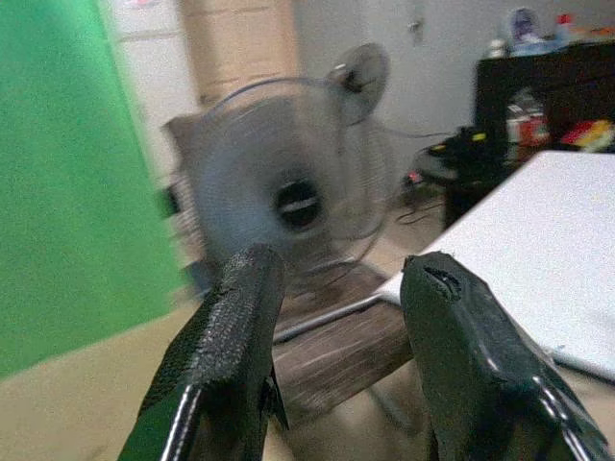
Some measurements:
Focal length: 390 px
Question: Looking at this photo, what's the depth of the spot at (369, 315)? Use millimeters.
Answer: Depth: 823 millimeters.

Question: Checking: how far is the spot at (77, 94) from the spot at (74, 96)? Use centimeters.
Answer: Just about 0.3 centimeters.

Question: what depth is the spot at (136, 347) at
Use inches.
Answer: The depth is 15.5 inches.

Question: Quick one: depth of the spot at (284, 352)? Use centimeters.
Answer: Maybe 75.8 centimeters.

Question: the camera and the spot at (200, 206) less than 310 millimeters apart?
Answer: No.

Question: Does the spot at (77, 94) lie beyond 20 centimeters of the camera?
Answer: Yes.

